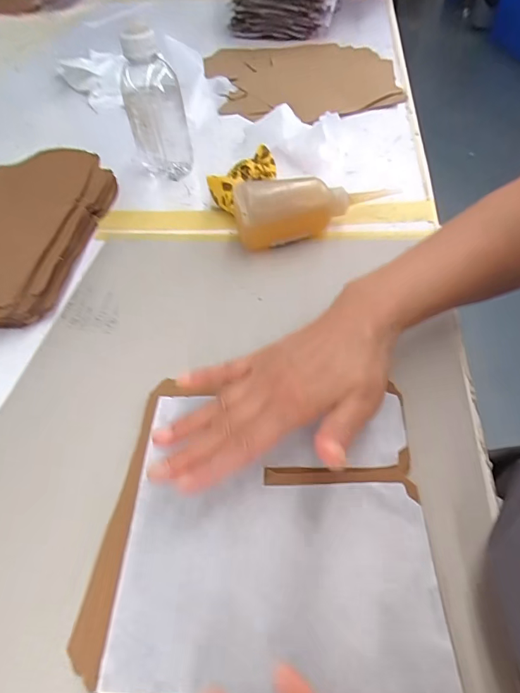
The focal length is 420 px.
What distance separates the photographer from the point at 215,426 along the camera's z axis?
0.266 m

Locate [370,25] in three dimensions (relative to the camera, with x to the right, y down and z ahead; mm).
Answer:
(302, -880, 1160)

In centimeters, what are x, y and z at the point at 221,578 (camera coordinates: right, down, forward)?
(-2.3, 13.8, 25.1)

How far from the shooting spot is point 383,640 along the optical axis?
224 millimetres

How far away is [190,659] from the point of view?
0.225 meters

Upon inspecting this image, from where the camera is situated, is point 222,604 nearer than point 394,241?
Yes

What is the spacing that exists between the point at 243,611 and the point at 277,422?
0.350ft

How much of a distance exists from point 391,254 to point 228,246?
0.564ft

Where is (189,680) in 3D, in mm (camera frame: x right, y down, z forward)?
(-37, 173, 220)

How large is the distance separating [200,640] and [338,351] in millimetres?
181

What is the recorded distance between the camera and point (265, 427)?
0.830 feet

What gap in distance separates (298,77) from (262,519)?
2.944ft

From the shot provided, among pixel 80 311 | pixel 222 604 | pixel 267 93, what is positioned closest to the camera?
pixel 222 604

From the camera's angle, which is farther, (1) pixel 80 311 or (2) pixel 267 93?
(2) pixel 267 93

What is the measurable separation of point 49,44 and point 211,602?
1215 mm

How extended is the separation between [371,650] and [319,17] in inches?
43.24

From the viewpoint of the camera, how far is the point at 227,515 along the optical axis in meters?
0.274

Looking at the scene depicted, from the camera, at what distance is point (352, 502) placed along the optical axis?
269 millimetres

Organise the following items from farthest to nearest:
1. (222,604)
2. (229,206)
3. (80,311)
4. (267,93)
(267,93) → (229,206) → (80,311) → (222,604)

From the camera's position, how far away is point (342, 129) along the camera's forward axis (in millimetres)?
590

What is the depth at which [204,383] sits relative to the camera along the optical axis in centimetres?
30.0

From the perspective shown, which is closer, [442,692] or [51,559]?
[442,692]

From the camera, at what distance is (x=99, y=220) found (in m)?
0.510
